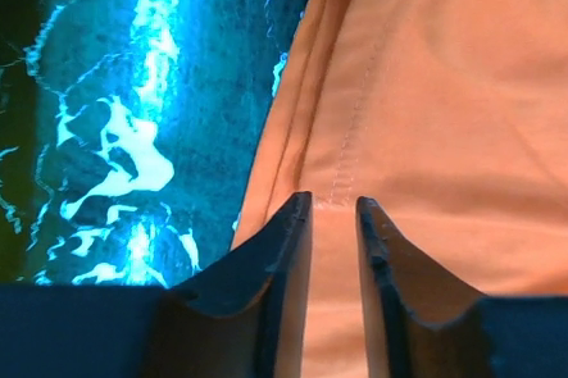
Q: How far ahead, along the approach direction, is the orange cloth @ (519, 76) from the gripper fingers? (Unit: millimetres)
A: 44
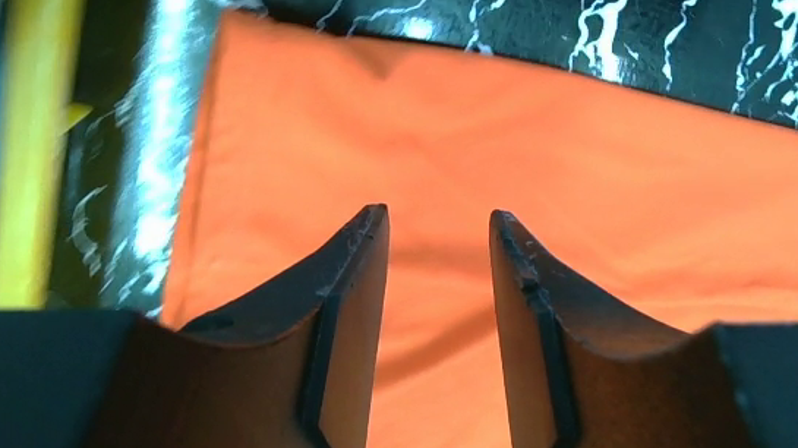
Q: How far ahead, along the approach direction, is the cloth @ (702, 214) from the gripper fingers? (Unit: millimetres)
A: 88
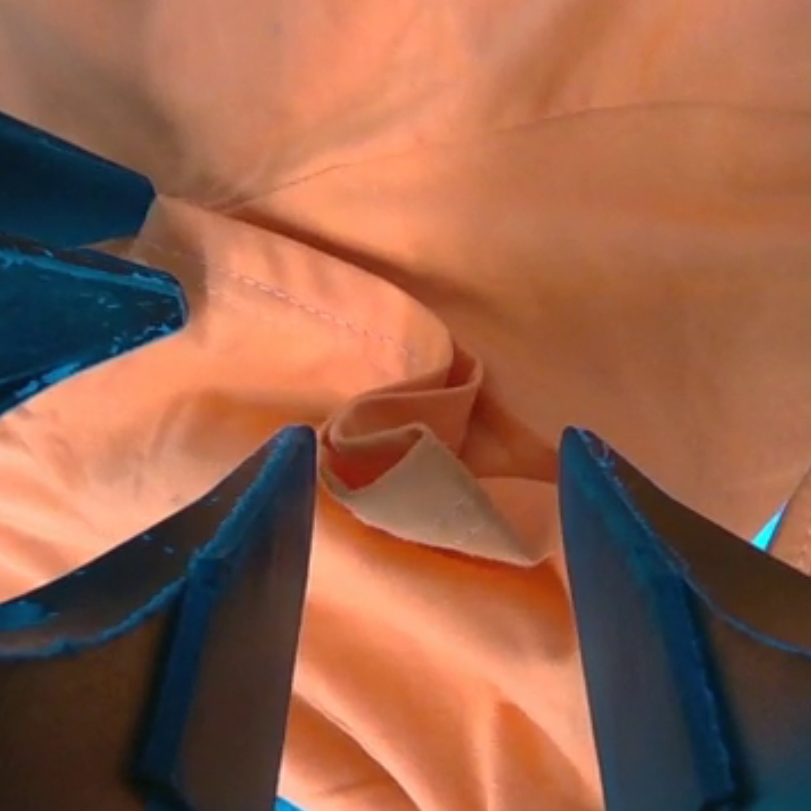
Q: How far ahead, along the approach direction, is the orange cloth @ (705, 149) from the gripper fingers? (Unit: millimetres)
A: 47
